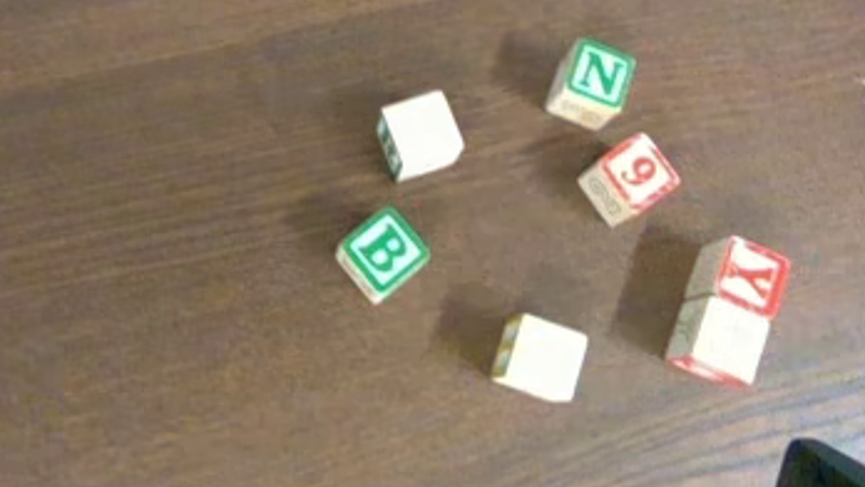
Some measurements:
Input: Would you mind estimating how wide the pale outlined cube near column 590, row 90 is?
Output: 3.5 cm, roughly.
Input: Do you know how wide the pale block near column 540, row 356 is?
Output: Close to 3.7 cm.
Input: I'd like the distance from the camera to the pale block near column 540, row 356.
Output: I'd say 35.8 cm.
